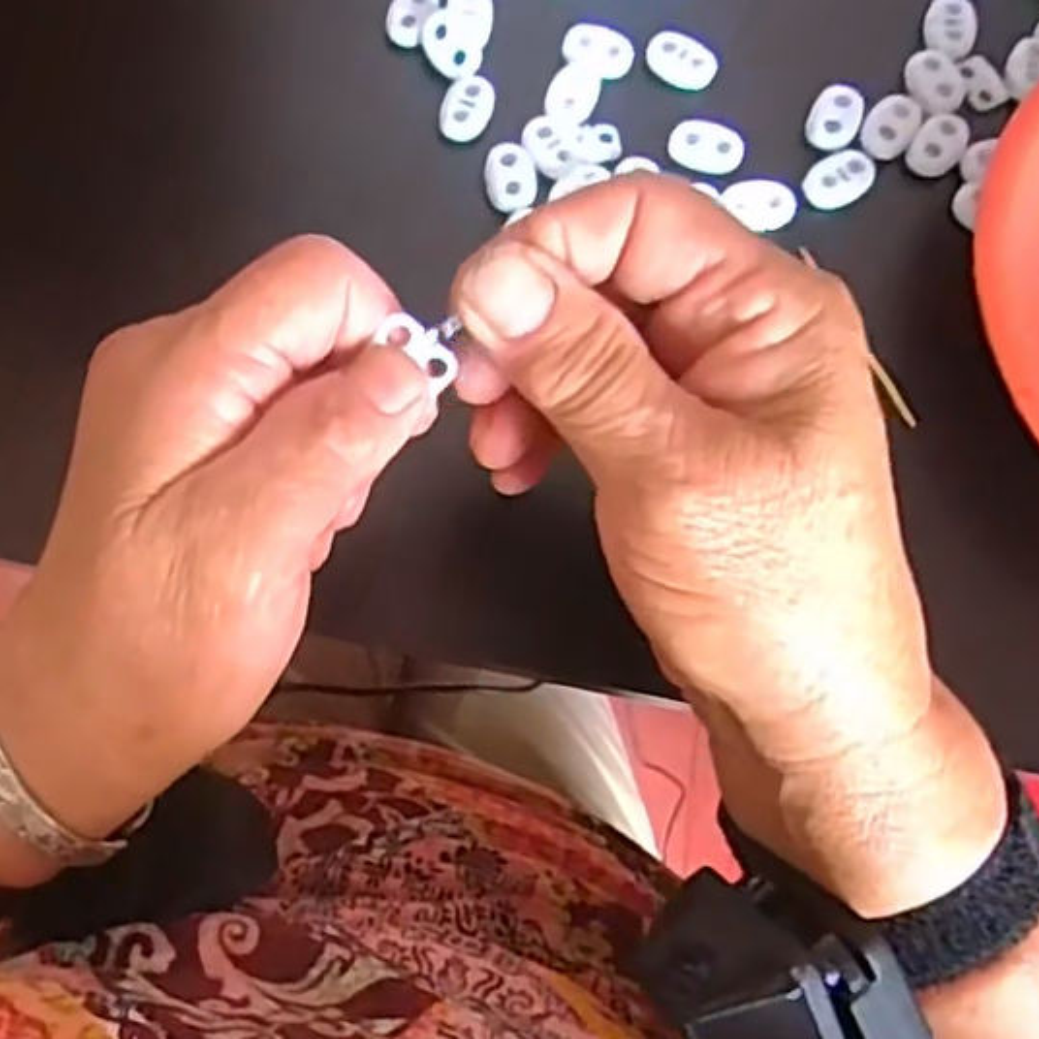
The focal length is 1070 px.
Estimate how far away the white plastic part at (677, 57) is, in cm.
34.4
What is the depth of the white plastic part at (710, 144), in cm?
33.5
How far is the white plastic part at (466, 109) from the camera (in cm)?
34.1
